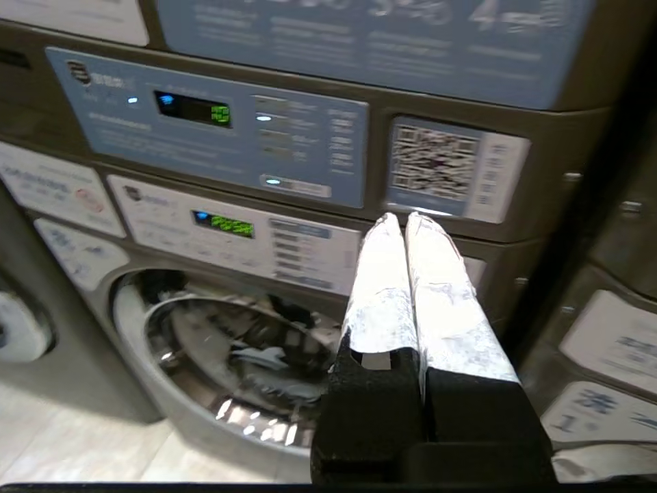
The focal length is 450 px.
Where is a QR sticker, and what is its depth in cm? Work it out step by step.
Location: (433, 153)
Opposite edges: (392, 155), (473, 170)
Size in the image = √((473 − 392)² + (170 − 155)²) = 82 px
Actual size ≈ 6.7 cm
Depth = focal length × actual size / size in the image = 450 × 6.7 / 82 = 36.8 cm
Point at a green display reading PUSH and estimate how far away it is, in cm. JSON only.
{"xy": [181, 107], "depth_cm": 38.1}
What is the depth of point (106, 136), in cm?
43.3
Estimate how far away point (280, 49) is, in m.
0.321
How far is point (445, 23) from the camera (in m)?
0.283
